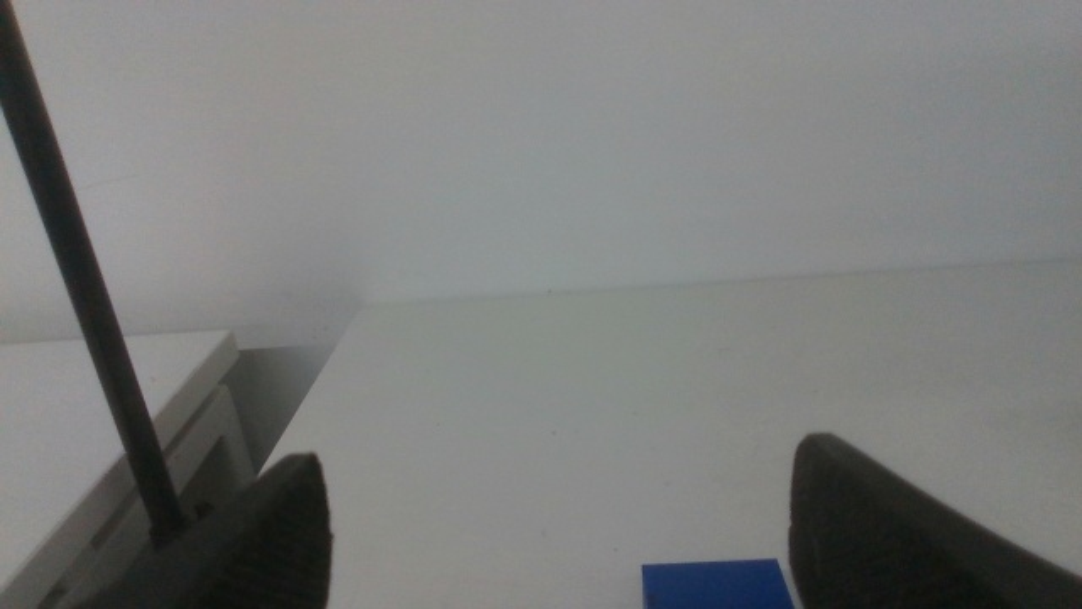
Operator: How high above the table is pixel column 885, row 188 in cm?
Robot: approx. 7.1cm
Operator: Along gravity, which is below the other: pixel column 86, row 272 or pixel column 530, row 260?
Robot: pixel column 530, row 260
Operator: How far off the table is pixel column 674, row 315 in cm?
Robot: approx. 0.0cm
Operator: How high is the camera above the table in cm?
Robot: approx. 25.9cm
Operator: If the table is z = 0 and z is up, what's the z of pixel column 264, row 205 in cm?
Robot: approx. 9.7cm
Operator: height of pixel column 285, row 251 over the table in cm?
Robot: approx. 5.6cm
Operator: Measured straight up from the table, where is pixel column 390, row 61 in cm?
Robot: approx. 19.9cm
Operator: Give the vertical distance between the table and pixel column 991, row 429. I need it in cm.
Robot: approx. 0.0cm
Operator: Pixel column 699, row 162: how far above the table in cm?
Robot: approx. 10.4cm
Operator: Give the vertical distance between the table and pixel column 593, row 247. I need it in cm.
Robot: approx. 4.0cm
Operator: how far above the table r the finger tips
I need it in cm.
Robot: approx. 18.3cm
